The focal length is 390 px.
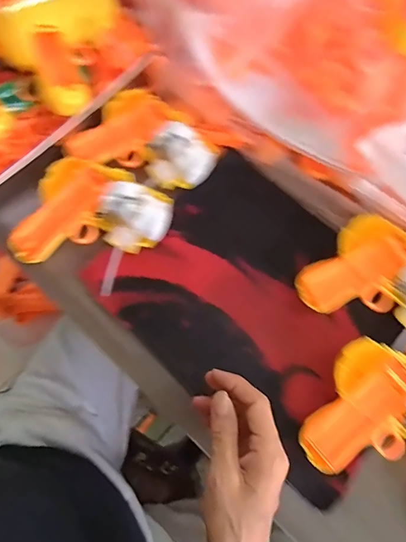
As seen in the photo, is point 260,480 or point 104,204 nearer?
point 260,480

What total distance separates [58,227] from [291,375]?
0.914 feet

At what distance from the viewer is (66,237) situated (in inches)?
15.81

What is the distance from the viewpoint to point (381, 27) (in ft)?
1.187

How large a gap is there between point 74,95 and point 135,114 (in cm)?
7.4

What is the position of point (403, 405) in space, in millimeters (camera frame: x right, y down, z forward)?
(177, 120, 350)

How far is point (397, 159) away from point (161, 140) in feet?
0.797

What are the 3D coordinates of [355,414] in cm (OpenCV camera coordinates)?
(13.6, 12.9, 35.3)

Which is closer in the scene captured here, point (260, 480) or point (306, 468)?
point (260, 480)

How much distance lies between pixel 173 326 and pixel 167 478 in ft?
0.902

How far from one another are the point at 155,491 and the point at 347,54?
0.560 meters

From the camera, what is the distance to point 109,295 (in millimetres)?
394

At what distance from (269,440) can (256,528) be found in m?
0.056

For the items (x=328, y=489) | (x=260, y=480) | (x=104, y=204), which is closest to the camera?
(x=260, y=480)

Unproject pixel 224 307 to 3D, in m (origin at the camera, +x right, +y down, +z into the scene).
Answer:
(0.022, 0.038, 0.412)

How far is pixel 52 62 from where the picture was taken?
39.5 centimetres

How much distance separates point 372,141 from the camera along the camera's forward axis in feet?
1.276

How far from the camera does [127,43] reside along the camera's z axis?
1.406ft

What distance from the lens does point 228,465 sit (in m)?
0.275

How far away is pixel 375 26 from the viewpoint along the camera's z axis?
36.3 centimetres

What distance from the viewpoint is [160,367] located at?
15.69 inches

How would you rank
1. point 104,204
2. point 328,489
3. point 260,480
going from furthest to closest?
point 104,204 > point 328,489 > point 260,480
